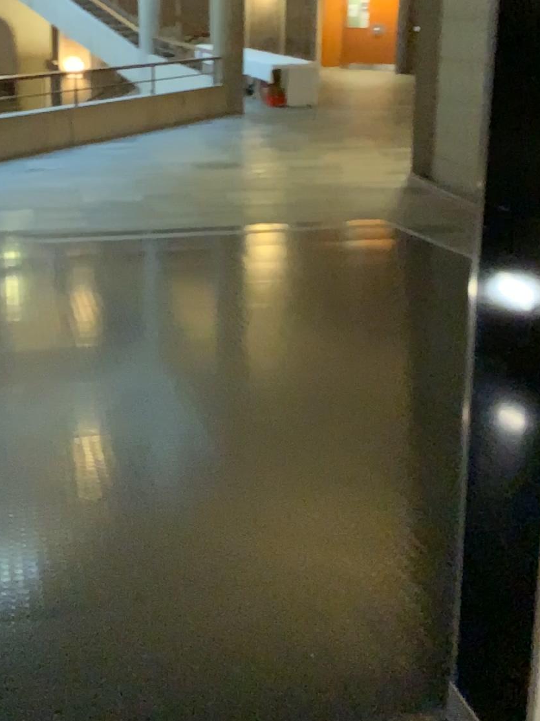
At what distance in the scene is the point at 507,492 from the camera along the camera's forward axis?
6.19 feet

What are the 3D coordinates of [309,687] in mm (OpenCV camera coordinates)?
(84, 708, 2350)

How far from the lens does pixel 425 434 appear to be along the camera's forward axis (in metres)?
3.72

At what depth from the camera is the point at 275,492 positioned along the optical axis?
3.32 metres

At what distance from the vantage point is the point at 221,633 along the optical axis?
2.55 meters

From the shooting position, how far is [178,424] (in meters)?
3.84

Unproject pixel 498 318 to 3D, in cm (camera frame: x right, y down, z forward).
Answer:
(40, -8, 184)

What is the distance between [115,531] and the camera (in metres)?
3.06

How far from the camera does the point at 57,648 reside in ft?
8.16

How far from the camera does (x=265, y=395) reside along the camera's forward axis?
13.3ft

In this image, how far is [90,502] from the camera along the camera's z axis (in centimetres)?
324

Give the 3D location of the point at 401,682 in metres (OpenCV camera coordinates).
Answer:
(0.29, 0.70, 2.37)
